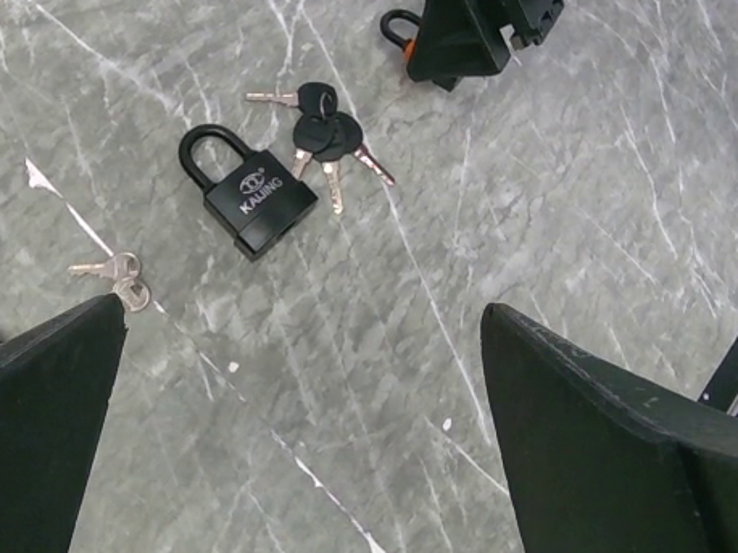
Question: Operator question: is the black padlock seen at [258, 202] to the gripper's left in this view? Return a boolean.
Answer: true

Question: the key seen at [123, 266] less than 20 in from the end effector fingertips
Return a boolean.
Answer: true

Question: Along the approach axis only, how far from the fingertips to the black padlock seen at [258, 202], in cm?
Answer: About 17.8 cm along the axis.

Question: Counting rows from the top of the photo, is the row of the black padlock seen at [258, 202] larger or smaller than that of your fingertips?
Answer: The row number is smaller for the black padlock seen at [258, 202].

